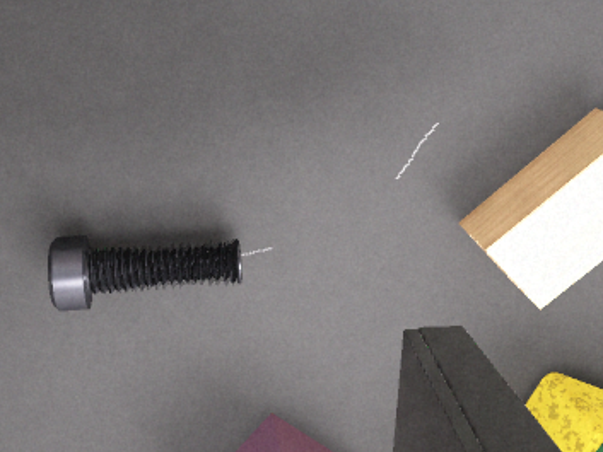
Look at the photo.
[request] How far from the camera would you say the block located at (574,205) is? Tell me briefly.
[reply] That's 0.182 metres.
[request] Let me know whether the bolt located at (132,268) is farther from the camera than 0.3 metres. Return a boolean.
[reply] False
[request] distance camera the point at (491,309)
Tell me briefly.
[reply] The depth is 0.212 metres.
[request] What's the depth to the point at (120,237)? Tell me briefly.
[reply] Approximately 0.184 metres.
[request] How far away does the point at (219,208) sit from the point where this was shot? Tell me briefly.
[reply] 0.186 metres, roughly.
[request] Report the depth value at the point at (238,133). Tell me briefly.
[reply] The camera is 0.179 metres from the point at (238,133).
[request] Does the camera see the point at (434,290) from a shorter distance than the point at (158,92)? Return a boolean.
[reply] False
